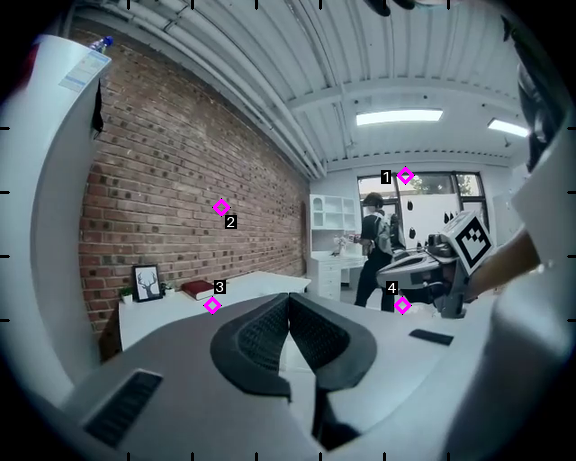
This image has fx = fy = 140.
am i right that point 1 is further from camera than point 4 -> yes
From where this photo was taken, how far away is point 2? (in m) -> 1.07 meters
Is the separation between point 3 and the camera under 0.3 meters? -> no
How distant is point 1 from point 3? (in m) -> 4.08 meters
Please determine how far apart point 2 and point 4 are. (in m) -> 2.85 meters
